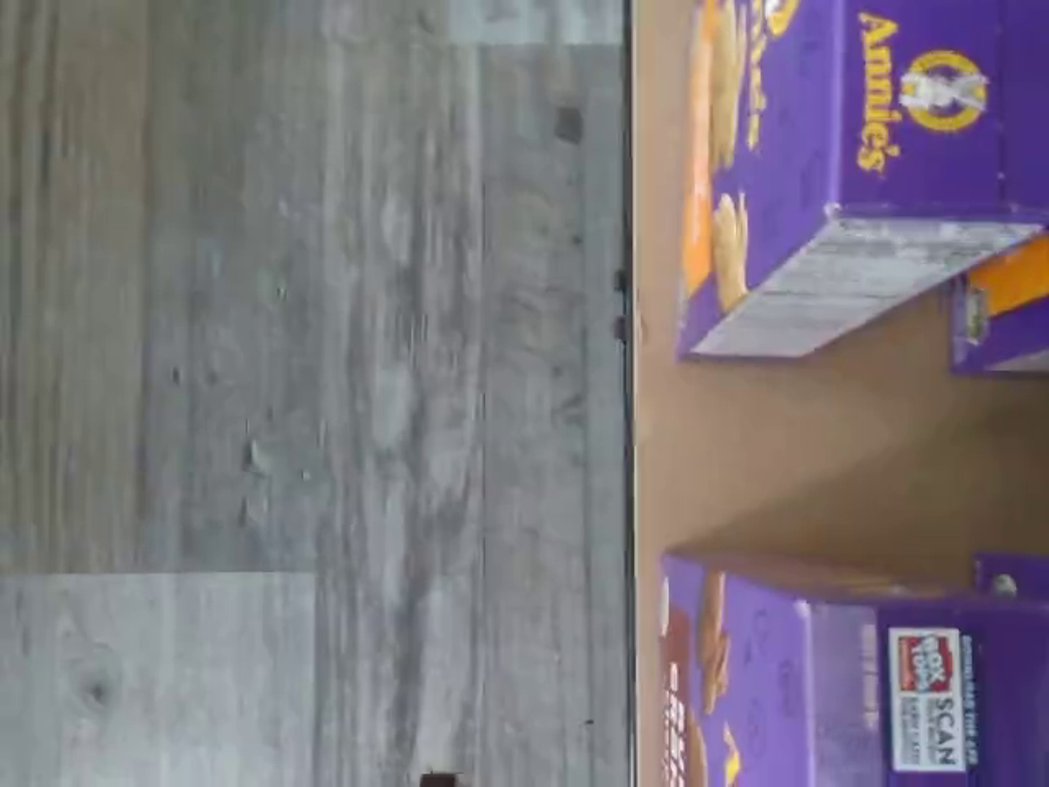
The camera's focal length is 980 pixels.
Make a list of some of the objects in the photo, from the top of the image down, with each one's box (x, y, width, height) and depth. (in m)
1. purple cracker box: [677, 0, 372, 357], 0.191 m
2. purple cracker box: [952, 236, 97, 138], 0.344 m
3. purple cracker box: [661, 553, 388, 234], 0.200 m

